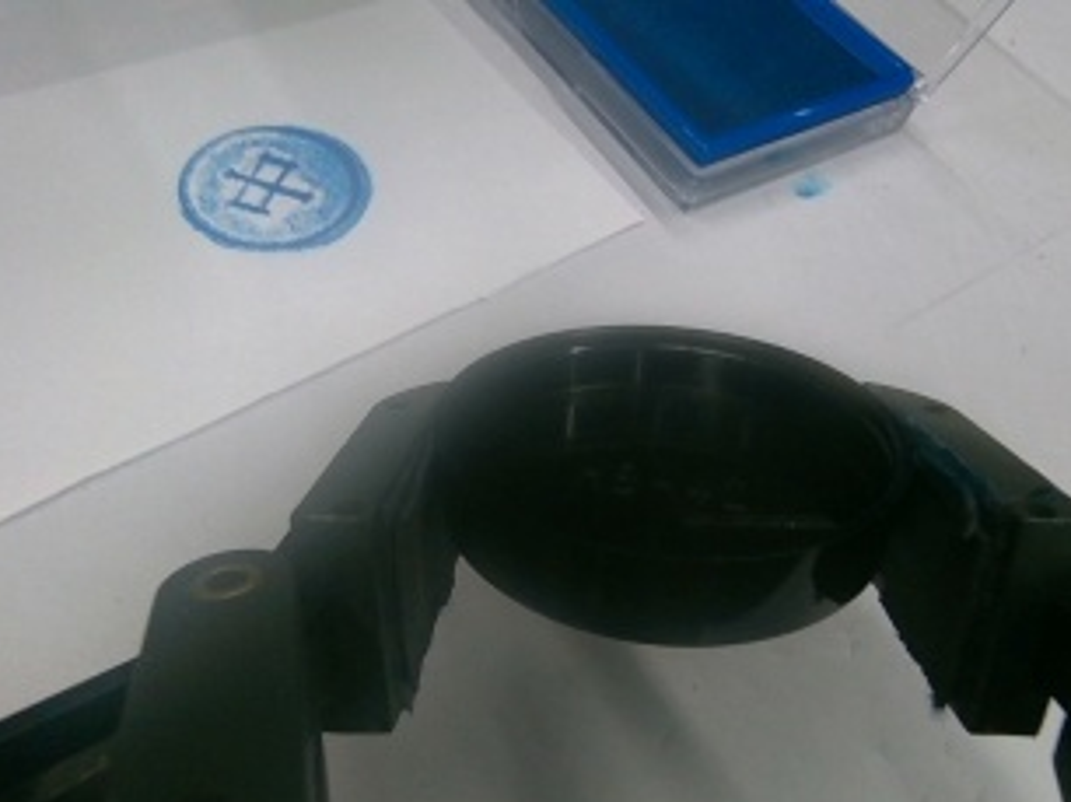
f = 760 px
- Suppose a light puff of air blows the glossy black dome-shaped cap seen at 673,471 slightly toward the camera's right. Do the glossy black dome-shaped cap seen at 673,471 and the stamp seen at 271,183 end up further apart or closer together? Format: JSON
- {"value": "further apart"}
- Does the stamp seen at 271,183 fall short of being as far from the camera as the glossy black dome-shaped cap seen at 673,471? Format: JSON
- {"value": "no"}
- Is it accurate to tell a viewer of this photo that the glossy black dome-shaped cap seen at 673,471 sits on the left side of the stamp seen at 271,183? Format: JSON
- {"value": "no"}
